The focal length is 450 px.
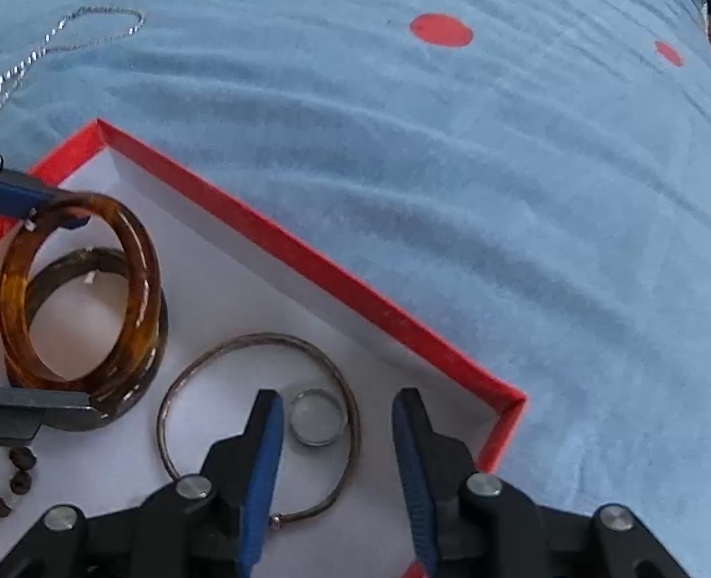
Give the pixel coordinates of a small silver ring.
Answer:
[318,441]

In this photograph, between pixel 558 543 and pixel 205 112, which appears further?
pixel 205 112

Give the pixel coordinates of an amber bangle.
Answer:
(12, 297)

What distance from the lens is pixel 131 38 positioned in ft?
0.769

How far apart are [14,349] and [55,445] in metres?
0.039

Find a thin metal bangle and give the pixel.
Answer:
(264, 339)

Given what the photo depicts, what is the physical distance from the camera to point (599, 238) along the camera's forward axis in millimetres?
200

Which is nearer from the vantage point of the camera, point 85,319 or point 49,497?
point 49,497

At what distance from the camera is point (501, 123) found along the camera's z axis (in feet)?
0.752

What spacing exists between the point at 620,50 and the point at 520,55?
15.0 centimetres

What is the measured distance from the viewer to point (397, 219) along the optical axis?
18.9 cm

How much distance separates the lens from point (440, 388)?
14.8cm

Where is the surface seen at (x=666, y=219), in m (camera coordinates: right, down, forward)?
(0.187, -0.041, 0.220)

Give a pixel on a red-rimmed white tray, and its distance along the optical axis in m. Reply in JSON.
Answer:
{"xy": [315, 260], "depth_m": 0.144}

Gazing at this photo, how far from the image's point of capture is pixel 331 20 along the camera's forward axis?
0.263 metres

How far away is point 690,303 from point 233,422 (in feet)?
0.770

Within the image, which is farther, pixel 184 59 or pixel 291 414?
pixel 184 59

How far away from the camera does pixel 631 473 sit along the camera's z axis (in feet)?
0.496

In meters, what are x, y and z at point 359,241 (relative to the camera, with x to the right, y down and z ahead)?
(0.002, -0.019, 0.184)

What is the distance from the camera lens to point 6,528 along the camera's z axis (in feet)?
0.372

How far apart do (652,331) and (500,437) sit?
0.119m

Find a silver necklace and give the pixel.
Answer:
(74, 34)
